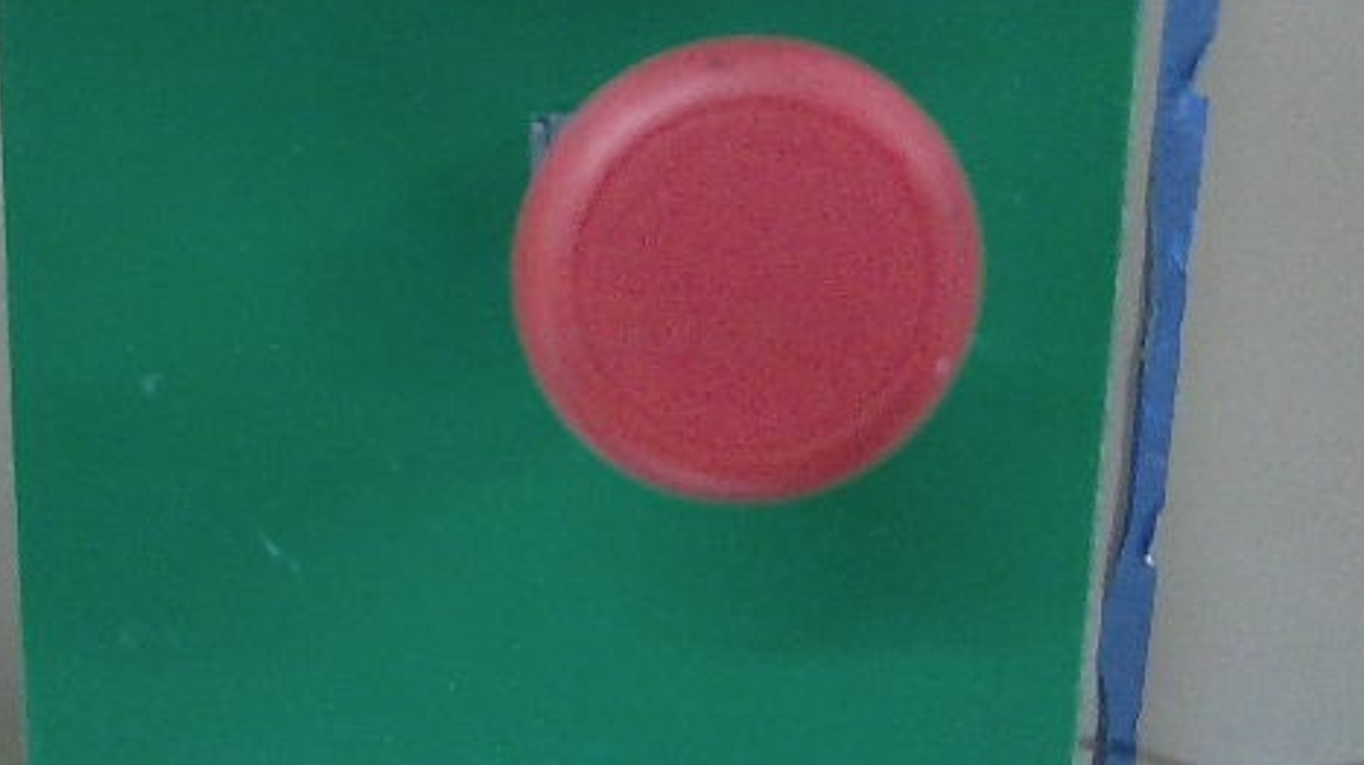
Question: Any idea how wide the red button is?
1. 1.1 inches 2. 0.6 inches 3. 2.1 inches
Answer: 3. 2.1 inches

